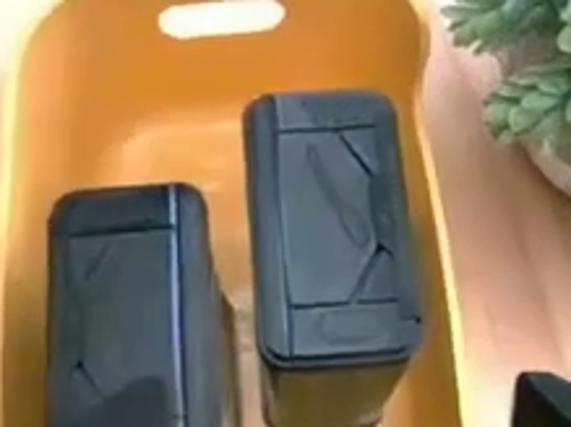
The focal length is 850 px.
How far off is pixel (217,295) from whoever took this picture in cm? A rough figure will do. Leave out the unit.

17

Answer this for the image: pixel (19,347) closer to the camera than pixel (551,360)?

Yes.

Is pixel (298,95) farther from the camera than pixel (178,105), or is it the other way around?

pixel (178,105)

